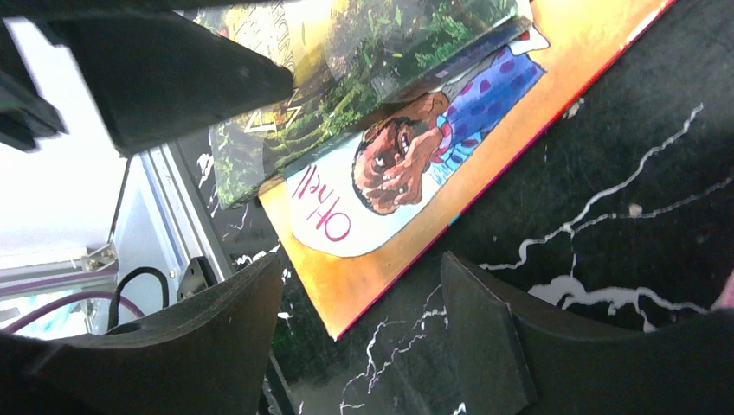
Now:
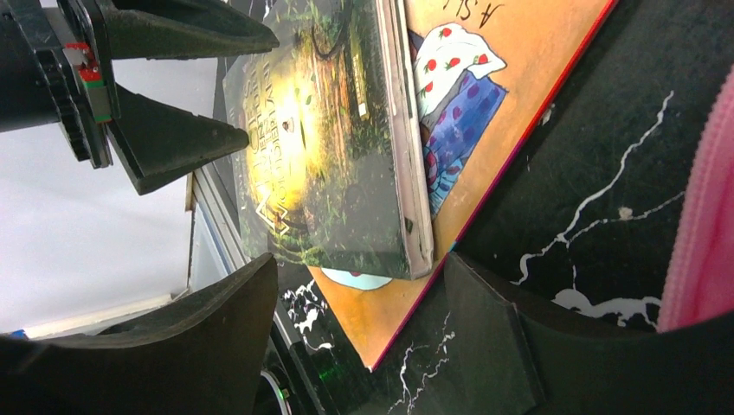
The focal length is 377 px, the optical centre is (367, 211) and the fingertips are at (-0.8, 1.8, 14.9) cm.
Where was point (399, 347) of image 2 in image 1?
[371, 321]
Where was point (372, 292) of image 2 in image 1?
[351, 260]
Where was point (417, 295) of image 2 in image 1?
[403, 267]
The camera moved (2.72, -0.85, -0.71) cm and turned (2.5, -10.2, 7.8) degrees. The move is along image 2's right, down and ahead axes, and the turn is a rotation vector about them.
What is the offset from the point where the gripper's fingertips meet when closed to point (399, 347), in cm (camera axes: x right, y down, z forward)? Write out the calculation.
Match in image 1: (371, 321)
Lens distortion: small
Corrected for the turn = (371, 321) rotated by (-2.5, 10.2, -7.8) degrees = (456, 335)
Disparity in x = 456 - 399 = 57 px
Pixels from centre = 456 - 367 = 89 px
Depth = (focal length · move right - pixels from centre · move ahead) / disparity = (377 · 2.72 - 89 · (-0.71)) / 57 = (1025.44 - (-63.19)) / 57 = 1088.63 / 57 = 19.1 cm
Right of the camera = (x - centre x) · depth / focal length = (399 - 367) · 19.1 / 377 = 1.6 cm
Down from the camera = (y - centre y) · depth / focal length = (347 - 211) · 19.1 / 377 = 6.9 cm
From the fingertips = (right, down, depth) - fingertips = (1.6, 6.9, 19.1) - (-0.8, 1.8, 14.9) = (2.4, 5.1, 4.2) cm
Would the fingertips close on that exact spot? no
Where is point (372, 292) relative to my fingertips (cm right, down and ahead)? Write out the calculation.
Match in image 1: (351, 260)
Lens distortion: small
Corrected for the turn = (351, 260) rotated by (-2.5, 10.2, -7.8) degrees = (426, 275)
Disparity in x = 426 - 372 = 54 px
Pixels from centre = 426 - 367 = 59 px
Depth = (focal length · move right - pixels from centre · move ahead) / disparity = (377 · 2.72 - 59 · (-0.71)) / 54 = (1025.44 - (-41.89)) / 54 = 1067.33 / 54 = 19.8 cm
Right of the camera = (x - centre x) · depth / focal length = (372 - 367) · 19.8 / 377 = 0.3 cm
Down from the camera = (y - centre y) · depth / focal length = (292 - 211) · 19.8 / 377 = 4.3 cm
From the fingertips = (right, down, depth) - fingertips = (0.3, 4.3, 19.8) - (-0.8, 1.8, 14.9) = (1.1, 2.5, 4.9) cm
Would the fingertips close on that exact spot? no
